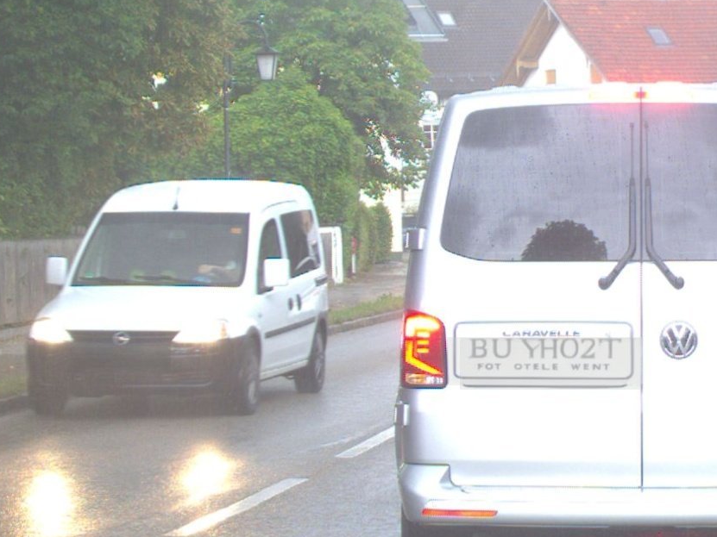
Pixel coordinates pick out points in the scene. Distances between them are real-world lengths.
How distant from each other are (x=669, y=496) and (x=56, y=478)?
267 inches

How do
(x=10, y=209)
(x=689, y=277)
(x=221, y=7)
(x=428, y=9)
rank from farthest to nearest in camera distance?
(x=428, y=9), (x=221, y=7), (x=10, y=209), (x=689, y=277)

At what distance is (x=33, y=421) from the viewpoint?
832 inches

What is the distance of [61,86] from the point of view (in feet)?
112

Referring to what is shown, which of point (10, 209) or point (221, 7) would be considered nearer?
point (10, 209)

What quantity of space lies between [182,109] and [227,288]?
57.2 feet

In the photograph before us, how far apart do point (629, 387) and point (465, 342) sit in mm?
610

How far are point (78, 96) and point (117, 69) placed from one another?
816mm

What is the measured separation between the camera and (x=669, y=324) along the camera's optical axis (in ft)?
34.3

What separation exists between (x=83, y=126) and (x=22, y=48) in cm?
180

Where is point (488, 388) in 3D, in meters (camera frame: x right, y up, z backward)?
(0.46, -0.42, -10.46)

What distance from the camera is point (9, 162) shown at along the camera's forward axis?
34.1 meters

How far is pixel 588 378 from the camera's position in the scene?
10486 mm

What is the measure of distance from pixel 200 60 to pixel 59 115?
19.5 ft

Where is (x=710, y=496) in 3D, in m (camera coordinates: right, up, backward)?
(1.25, -0.80, -10.43)

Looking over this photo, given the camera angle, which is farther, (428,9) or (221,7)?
(428,9)

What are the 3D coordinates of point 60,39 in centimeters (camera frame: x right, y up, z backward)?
(-336, 258, -3368)

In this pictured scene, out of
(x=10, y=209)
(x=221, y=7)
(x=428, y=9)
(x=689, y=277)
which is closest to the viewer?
(x=689, y=277)

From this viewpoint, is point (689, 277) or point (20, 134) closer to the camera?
point (689, 277)

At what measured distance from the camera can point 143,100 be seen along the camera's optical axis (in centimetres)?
4016

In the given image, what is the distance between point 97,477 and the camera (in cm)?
1661

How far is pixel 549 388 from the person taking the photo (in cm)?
1050

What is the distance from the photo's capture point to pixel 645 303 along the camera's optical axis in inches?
413
